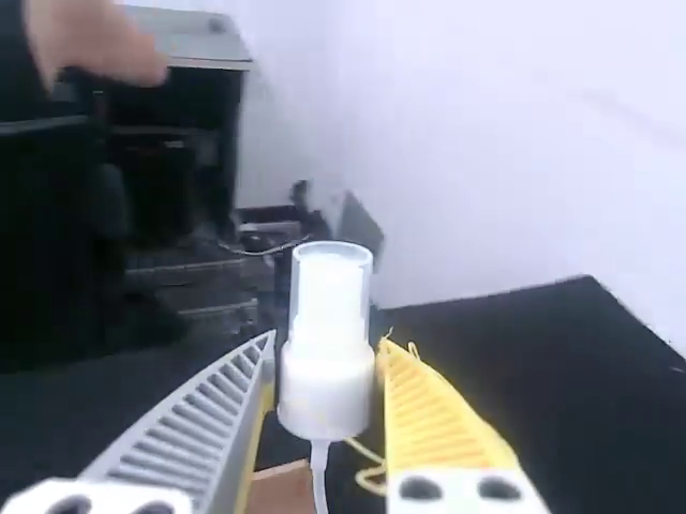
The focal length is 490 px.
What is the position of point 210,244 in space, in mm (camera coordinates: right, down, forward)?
(-493, -27, 2020)

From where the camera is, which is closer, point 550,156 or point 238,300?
point 550,156

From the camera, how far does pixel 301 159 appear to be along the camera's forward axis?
1879 mm

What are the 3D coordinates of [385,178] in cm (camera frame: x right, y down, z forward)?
(15.4, -20.0, 133.7)

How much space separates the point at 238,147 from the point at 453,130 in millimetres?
1073

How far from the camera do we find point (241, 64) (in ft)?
5.421

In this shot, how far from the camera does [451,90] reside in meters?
1.025

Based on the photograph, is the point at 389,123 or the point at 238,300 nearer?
the point at 389,123

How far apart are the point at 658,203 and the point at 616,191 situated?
0.064m

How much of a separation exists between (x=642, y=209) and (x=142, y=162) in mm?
1544

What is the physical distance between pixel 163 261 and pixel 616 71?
1624 mm

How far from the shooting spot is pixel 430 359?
594 mm

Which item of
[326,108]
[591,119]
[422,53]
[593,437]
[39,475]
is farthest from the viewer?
[326,108]

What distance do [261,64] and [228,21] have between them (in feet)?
0.796

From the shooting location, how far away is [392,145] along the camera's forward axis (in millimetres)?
1276

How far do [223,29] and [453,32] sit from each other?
116.0cm

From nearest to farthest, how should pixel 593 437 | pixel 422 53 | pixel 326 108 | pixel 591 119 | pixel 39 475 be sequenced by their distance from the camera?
1. pixel 39 475
2. pixel 593 437
3. pixel 591 119
4. pixel 422 53
5. pixel 326 108

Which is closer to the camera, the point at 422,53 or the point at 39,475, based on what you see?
the point at 39,475

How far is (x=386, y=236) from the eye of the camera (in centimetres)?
137.4

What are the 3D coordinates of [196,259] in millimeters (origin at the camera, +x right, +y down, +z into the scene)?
(-526, 34, 1930)

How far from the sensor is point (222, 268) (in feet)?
6.277

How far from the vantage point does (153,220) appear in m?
1.872

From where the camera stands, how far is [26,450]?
0.431 metres
